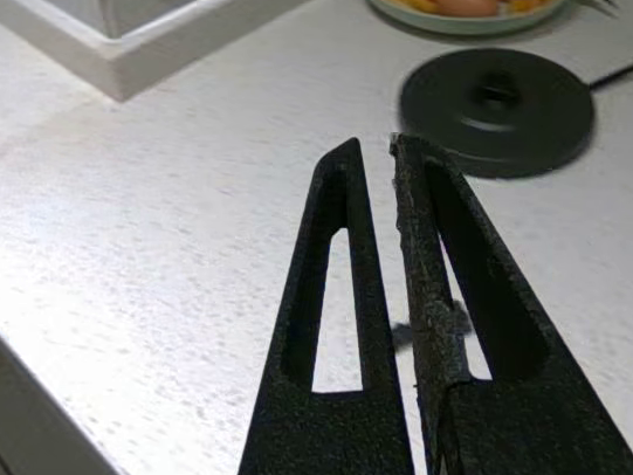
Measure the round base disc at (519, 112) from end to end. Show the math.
Actual size ≈ 13.4 cm
Endpoints: (400, 112), (593, 112)
Apparent size = 593 - 400 = 193 px
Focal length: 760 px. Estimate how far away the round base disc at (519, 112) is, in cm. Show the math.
Depth = focal length * actual size / apparent size = 760 * 13.4 / 193 = 52.8 cm
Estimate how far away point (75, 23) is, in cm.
59.6
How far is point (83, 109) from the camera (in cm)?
58.0
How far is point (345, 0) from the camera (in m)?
0.69
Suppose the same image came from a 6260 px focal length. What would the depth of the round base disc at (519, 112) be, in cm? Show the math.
Depth = focal length * actual size / apparent size = 6260 * 13.4 / 193 = 434.6 cm
